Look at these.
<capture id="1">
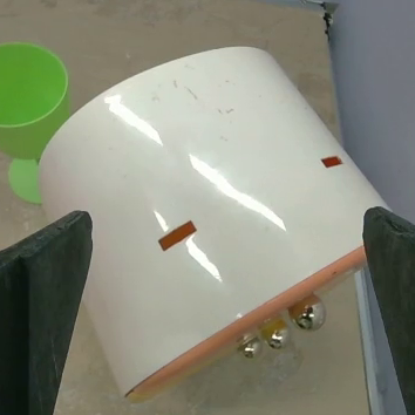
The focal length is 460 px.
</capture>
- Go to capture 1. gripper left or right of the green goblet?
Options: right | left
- right
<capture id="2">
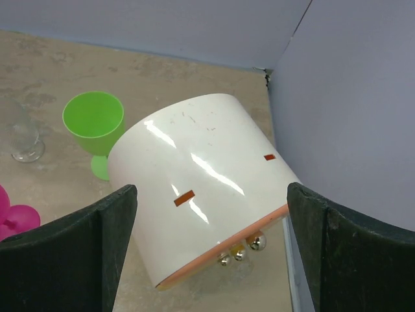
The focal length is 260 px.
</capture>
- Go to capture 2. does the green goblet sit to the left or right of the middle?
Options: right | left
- left
